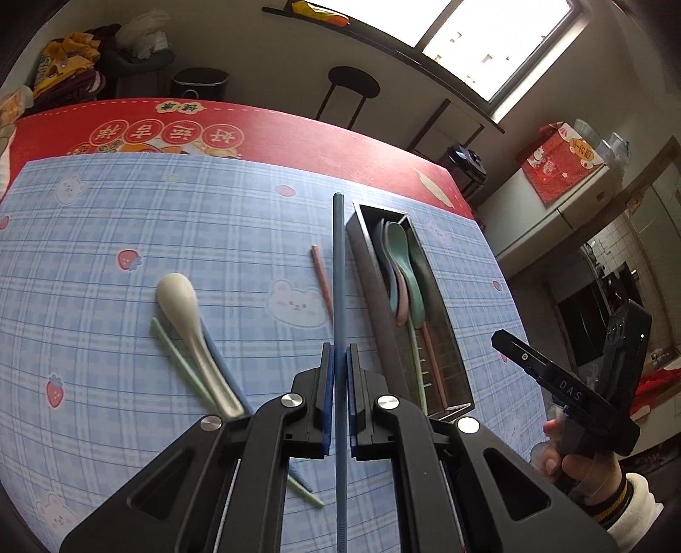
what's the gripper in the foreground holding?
a blue-grey chopstick
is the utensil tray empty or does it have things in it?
it has spoons and chopsticks in it
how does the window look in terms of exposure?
the window is very bright and mostly washed out to white.
Between the pink chopstick at 322,280 and the stool at 354,85, which is further from where the shot was taken?
the stool
